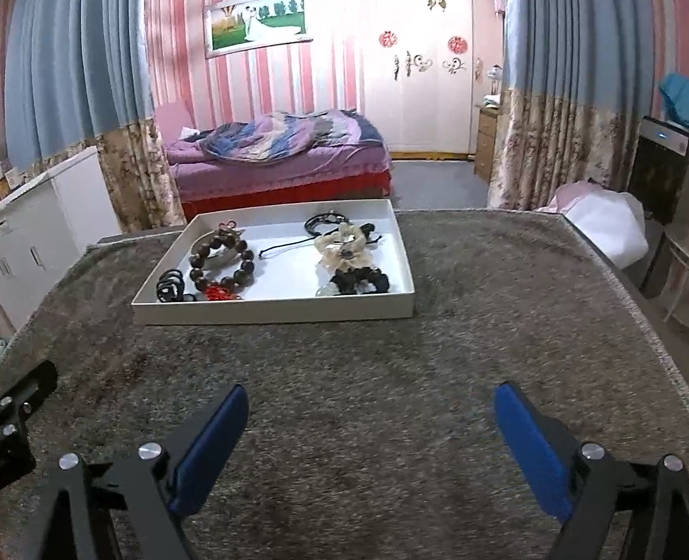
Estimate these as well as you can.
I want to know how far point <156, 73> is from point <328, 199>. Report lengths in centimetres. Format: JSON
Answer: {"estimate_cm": 316.5}
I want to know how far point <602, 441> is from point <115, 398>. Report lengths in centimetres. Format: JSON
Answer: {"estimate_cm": 47.1}
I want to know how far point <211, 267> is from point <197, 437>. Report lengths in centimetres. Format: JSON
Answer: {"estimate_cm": 39.9}
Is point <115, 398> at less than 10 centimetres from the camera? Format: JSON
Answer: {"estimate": false}
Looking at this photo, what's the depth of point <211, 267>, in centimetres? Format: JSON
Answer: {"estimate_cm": 44.1}
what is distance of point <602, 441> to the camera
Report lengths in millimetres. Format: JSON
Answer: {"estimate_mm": 192}
